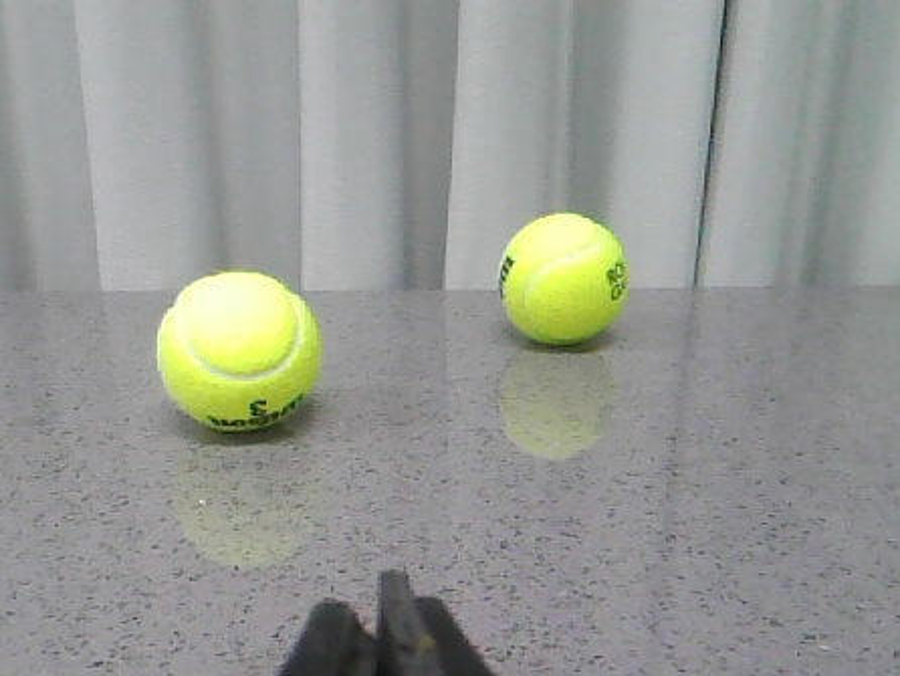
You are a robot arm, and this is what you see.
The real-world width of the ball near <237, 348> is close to 3 inches.
